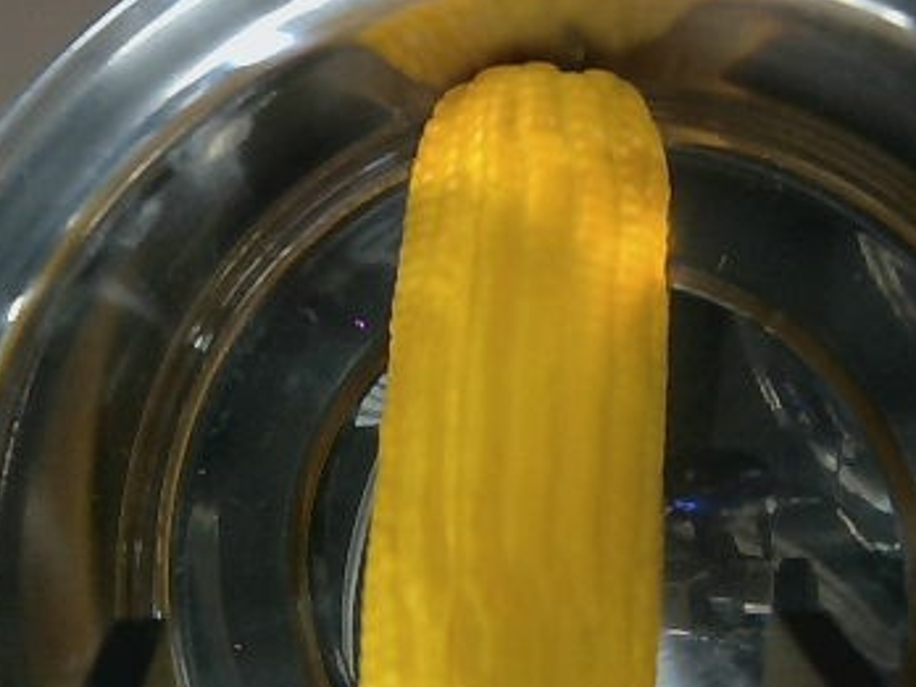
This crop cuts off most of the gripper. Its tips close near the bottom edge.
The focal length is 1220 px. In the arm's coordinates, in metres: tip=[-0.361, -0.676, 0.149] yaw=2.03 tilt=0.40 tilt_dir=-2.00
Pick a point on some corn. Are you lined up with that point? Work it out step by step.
Corn: at (514, 548)
Where the gripper would land: (493, 636)
Error right in the image ≈ 0.004 m
Error up in the image ≈ 0.013 m
Image right, in the arm's axes = (cos(yaw), sin(yaw)) = (cos(2.03), sin(2.03)) = (-0.443, 0.896)
Image up, in the arm's axes = (-sin(yaw), cos(yaw)) = (-0.896, -0.443)
Move = error right * image right + error up * image up = 0.004 * (-0.443, 0.896) + 0.013 * (-0.896, -0.443) = (-0.013, -0.002) m
Goal = tip + move = (-0.361, -0.676) + (-0.013, -0.002) = (-0.374, -0.678) m
Length of the move = sqrt((-0.013)^2 + (-0.002)^2) = 0.013 m
Lined up (within 0.02 m)? 0.013 < 0.02, so yes
